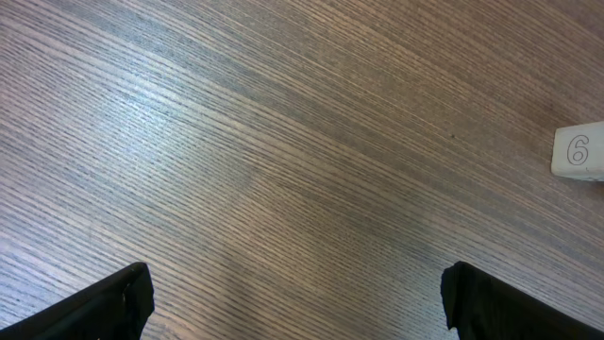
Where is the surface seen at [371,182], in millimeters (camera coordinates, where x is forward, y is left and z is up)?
(177, -39, -7)

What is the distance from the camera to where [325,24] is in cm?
17.8

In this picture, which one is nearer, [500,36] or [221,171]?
[221,171]

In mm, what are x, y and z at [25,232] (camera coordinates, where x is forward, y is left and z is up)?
(150, 137, -31)

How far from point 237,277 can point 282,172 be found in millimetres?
61

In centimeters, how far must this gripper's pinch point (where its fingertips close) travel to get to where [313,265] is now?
7.7

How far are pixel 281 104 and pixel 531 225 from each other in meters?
0.17

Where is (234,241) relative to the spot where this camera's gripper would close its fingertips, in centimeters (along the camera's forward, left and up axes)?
(6.9, 3.6, -0.4)

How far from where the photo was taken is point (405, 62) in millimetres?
184

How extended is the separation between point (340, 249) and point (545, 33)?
0.20 m

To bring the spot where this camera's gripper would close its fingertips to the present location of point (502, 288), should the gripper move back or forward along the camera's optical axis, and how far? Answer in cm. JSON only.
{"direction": "back", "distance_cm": 2.1}

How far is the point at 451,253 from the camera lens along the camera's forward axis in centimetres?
18.3

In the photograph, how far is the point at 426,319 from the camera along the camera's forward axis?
178mm

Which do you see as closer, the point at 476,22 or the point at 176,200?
the point at 176,200

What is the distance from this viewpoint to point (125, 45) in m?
0.16

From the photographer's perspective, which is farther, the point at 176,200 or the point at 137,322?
the point at 176,200

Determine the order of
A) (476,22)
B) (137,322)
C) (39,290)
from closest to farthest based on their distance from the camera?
(137,322) < (39,290) < (476,22)

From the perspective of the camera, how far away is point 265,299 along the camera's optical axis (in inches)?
6.51

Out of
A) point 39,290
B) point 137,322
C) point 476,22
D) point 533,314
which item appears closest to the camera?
point 533,314

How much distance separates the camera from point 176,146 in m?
0.16

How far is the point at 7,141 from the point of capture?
15.1cm

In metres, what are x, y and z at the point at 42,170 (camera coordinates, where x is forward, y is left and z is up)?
(0.152, 0.131, 0.000)

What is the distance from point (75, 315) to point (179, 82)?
5.04 inches

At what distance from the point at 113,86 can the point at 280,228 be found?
11.6cm

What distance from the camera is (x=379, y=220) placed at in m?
0.18

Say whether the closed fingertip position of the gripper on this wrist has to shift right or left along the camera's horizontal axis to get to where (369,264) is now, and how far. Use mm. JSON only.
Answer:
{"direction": "right", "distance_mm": 38}

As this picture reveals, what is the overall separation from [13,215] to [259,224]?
0.12 metres
